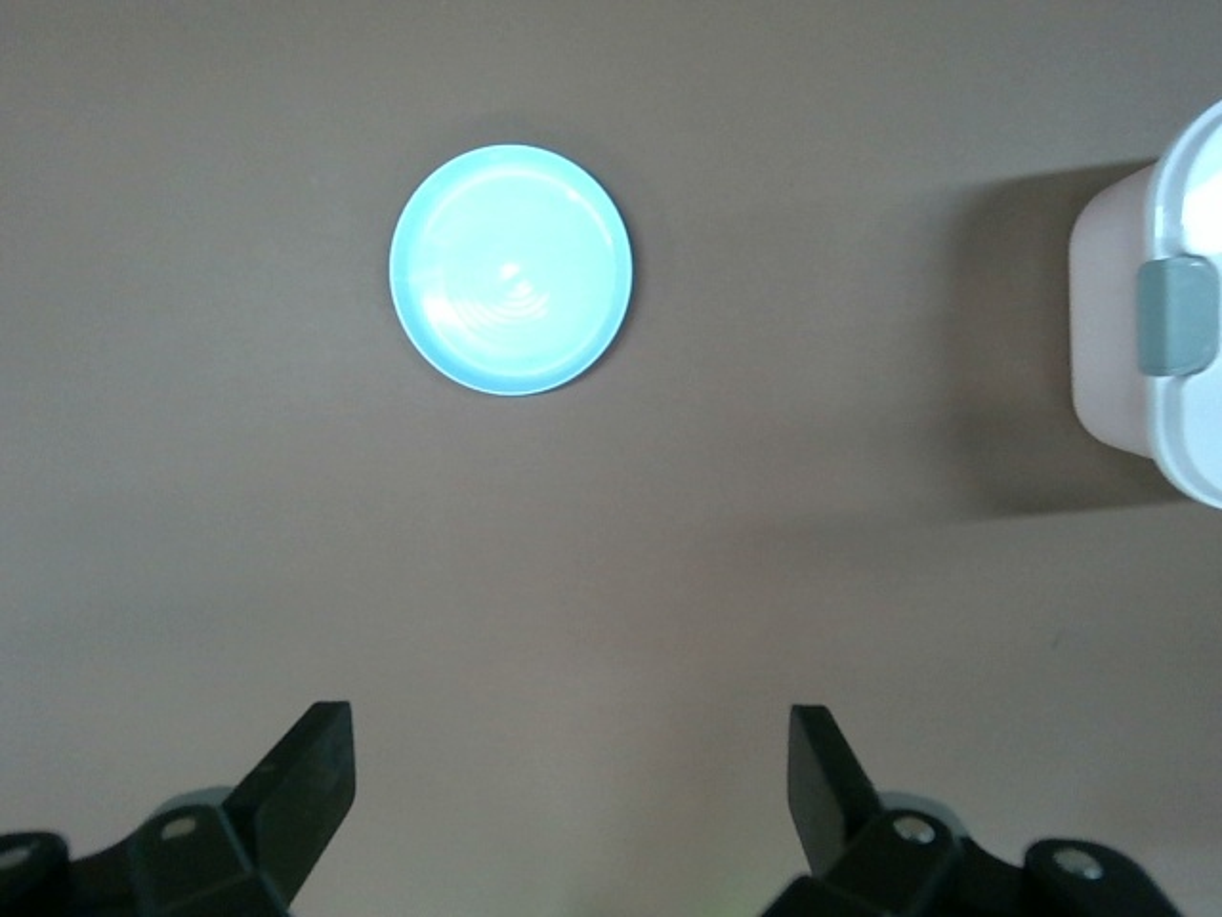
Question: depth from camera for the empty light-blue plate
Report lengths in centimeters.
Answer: roughly 57.2 centimetres

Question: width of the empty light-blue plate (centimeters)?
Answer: roughly 18.7 centimetres

